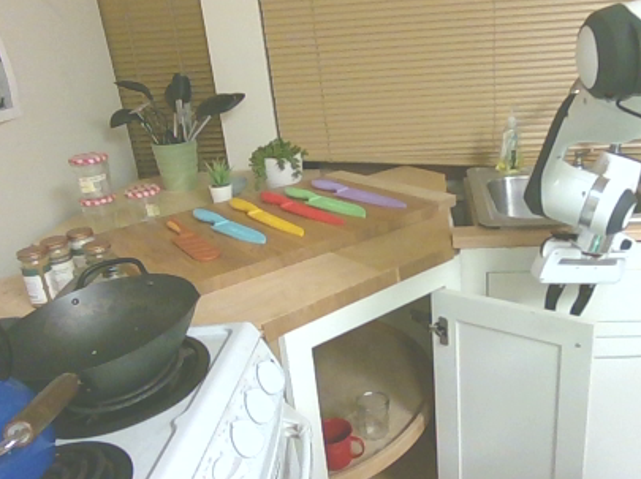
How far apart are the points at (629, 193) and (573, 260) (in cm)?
18.7
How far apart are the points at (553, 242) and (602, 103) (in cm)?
35.0
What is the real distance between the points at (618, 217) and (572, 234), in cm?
14.3
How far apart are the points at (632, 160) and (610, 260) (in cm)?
21.2
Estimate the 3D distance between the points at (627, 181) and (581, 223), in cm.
10.4
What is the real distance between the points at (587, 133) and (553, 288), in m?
0.380
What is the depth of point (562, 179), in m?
1.031
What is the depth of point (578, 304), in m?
1.235
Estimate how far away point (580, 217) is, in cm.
102.7
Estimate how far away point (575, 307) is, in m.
1.244
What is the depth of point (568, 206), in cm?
102.7
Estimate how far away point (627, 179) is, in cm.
103.7
